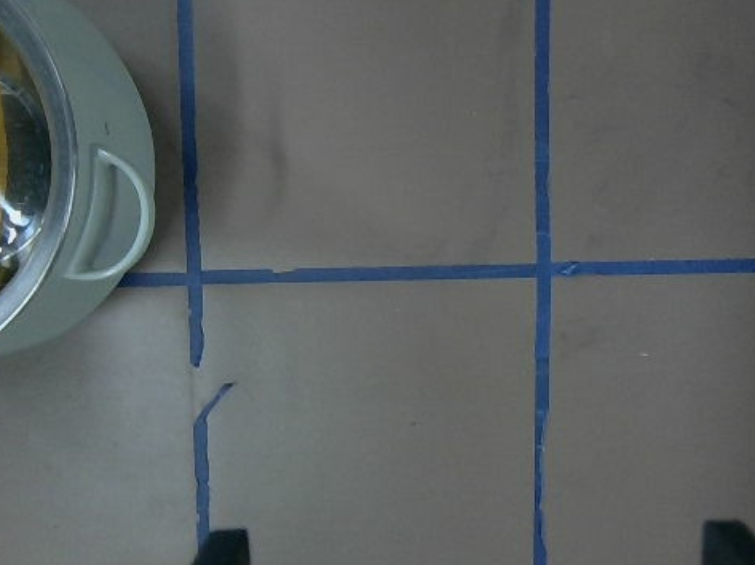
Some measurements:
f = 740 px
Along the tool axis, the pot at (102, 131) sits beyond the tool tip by 10 in.
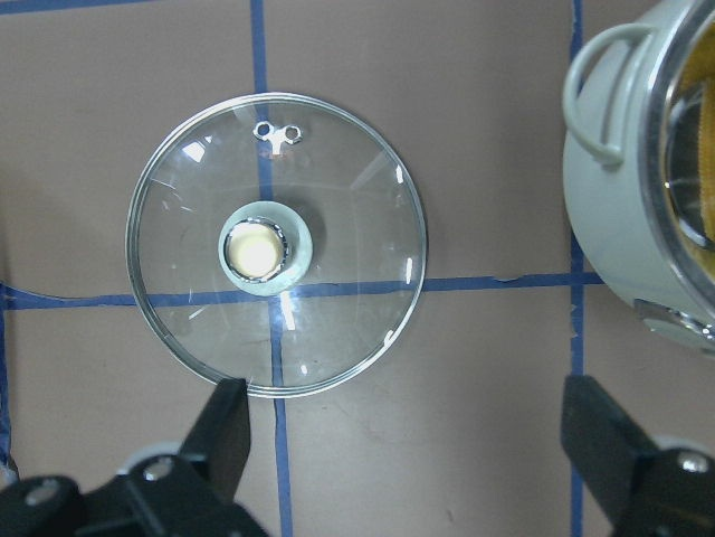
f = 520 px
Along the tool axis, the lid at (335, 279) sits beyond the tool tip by 10 in.
